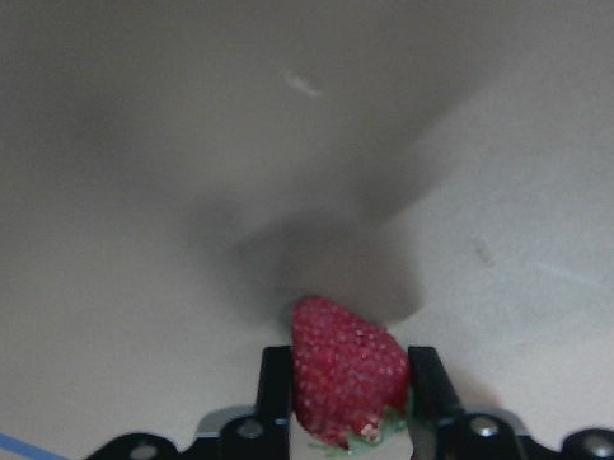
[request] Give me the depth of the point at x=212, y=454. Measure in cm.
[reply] 10.5 cm
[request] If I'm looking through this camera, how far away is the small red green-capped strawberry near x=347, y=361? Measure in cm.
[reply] 14.0 cm
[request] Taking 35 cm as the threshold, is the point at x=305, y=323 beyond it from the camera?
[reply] no
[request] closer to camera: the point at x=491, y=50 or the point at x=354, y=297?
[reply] the point at x=491, y=50
